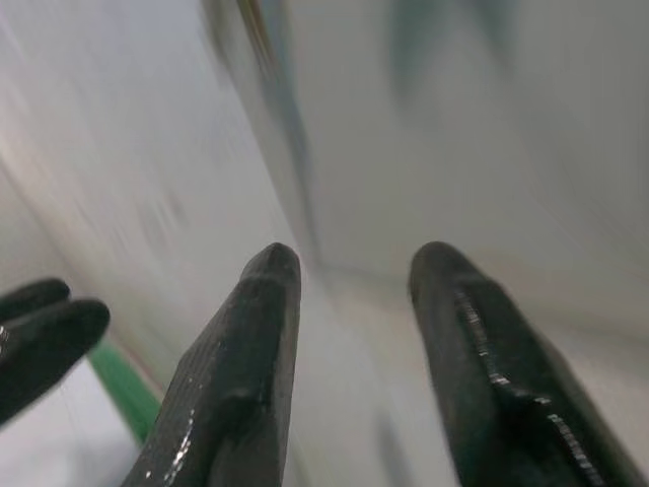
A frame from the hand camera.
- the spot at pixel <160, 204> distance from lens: 31.2cm
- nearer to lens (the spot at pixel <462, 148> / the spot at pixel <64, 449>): The spot at pixel <462, 148>
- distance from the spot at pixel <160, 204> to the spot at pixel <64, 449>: 25.5cm
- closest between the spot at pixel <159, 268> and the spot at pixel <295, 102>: The spot at pixel <295, 102>
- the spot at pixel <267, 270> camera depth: 8.0cm
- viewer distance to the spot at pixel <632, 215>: 7.2cm
